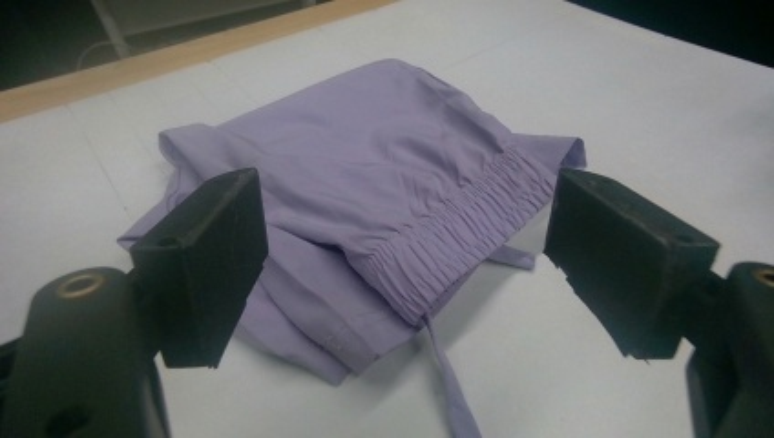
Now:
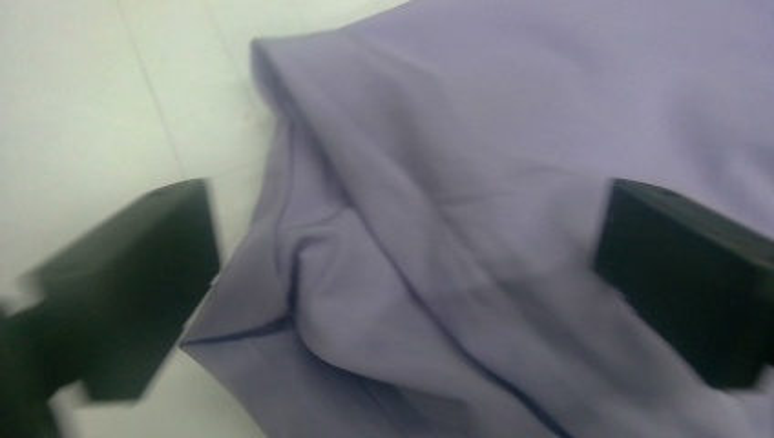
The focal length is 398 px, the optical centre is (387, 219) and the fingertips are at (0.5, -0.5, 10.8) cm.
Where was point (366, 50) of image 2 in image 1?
[220, 130]
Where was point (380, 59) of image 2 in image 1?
[225, 135]
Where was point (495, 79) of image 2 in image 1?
[284, 133]
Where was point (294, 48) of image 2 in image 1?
[181, 131]
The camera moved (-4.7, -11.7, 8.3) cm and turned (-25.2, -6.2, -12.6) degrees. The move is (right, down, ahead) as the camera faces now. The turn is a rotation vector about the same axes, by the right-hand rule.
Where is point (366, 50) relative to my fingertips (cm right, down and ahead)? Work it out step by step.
Match in image 1: (220, 130)
Lens distortion: small
With the camera's turn undone = (220, 130) rotated by (25.2, 6.2, 12.6) degrees = (284, -121)
Disparity in y = -121 - 50 = -171 px
Pixels from centre = -121 - 219 = -340 px
Depth = (focal length · move down - pixels from centre · move ahead) / disparity = (398 · (-11.7) - (-340) · 8.3) / (-171) = (-4656.6 - (-2822)) / (-171) = -1834.6 / (-171) = 10.7 cm
Right of the camera = (x - centre x) · depth / focal length = (366 - 387) · 10.7 / 398 = -0.6 cm
Down from the camera = (y - centre y) · depth / focal length = (50 - 219) · 10.7 / 398 = -4.5 cm
Offset = (right, down, depth) - fingertips = (-0.6, -4.5, 10.7) - (0.5, -0.5, 10.8) = (-1.1, -4.0, -0.1) cm
Between the fingers? no
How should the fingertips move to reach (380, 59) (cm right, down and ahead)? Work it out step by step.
Match in image 1: (225, 135)
Lens distortion: small
With the camera's turn undone = (225, 135) rotated by (25.2, 6.2, 12.6) degrees = (289, -112)
Disparity in y = -112 - 59 = -171 px
Pixels from centre = -112 - 219 = -331 px
Depth = (focal length · move down - pixels from centre · move ahead) / disparity = (398 · (-11.7) - (-331) · 8.3) / (-171) = (-4656.6 - (-2747.3)) / (-171) = -1909.3 / (-171) = 11.2 cm
Right of the camera = (x - centre x) · depth / focal length = (380 - 387) · 11.2 / 398 = -0.2 cm
Down from the camera = (y - centre y) · depth / focal length = (59 - 219) · 11.2 / 398 = -4.5 cm
Offset = (right, down, depth) - fingertips = (-0.2, -4.5, 11.2) - (0.5, -0.5, 10.8) = (-0.7, -4.0, 0.4) cm
Between the fingers? no
